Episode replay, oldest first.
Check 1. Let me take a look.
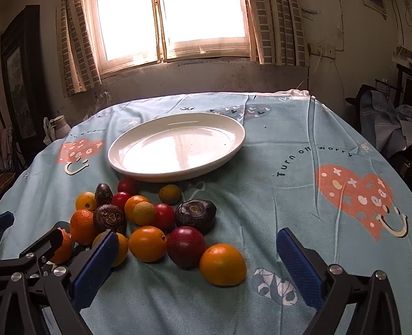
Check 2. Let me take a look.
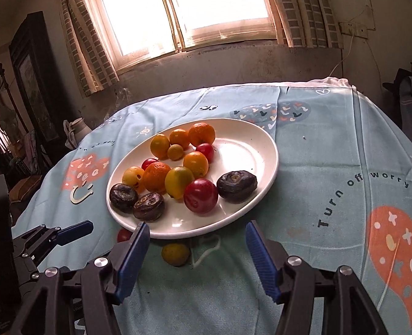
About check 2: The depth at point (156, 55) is 37.4 inches.
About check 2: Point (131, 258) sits 3.2 inches from the camera.
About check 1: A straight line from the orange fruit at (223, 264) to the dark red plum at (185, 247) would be 1.5 inches long.
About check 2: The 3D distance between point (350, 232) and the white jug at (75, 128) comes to 47.4 inches.
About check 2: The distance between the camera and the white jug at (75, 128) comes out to 34.7 inches.
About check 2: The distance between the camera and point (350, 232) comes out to 5.6 inches.
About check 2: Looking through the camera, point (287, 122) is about 12.2 inches away.
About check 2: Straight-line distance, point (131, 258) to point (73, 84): 66.4 inches.
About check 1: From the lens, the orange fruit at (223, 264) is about 5.4 inches away.
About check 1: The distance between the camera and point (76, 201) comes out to 8.5 inches.
